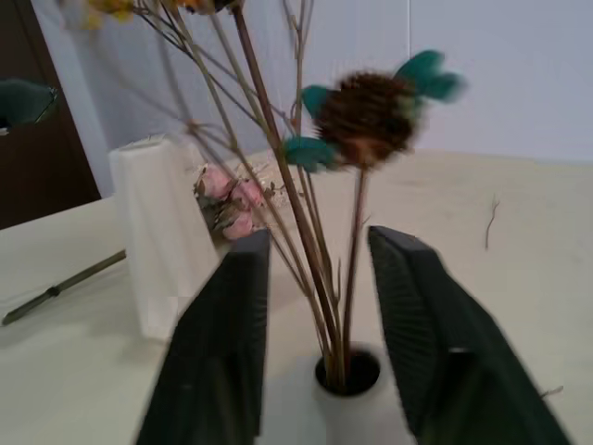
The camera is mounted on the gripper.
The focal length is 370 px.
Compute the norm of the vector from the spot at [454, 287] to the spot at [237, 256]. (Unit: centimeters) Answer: 4.6
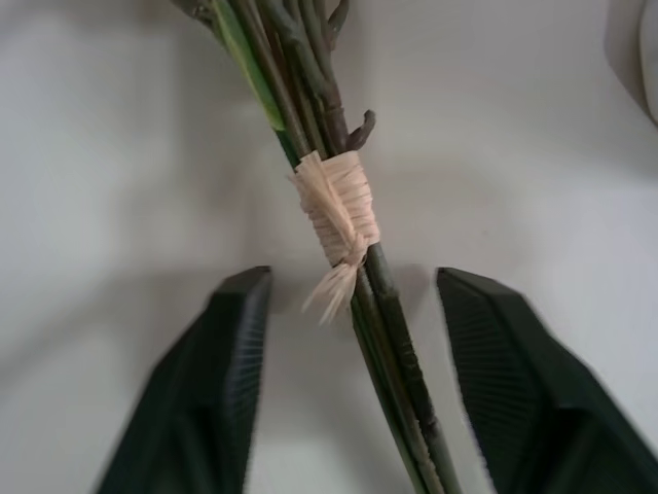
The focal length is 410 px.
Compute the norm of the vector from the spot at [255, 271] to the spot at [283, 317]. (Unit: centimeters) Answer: 1.7
